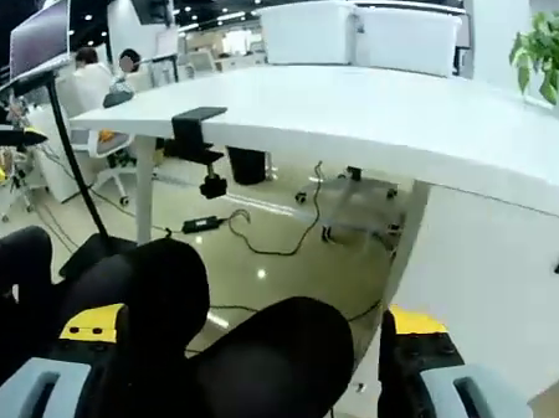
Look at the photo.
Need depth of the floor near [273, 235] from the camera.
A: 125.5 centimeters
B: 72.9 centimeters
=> A
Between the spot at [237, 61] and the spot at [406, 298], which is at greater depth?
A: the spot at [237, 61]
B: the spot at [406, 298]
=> A
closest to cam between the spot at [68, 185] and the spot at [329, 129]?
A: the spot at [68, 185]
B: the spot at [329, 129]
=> B
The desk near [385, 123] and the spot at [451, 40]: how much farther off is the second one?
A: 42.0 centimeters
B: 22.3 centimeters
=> A
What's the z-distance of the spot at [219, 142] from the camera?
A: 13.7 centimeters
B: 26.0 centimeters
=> B
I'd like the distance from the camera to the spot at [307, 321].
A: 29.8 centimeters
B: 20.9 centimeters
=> A
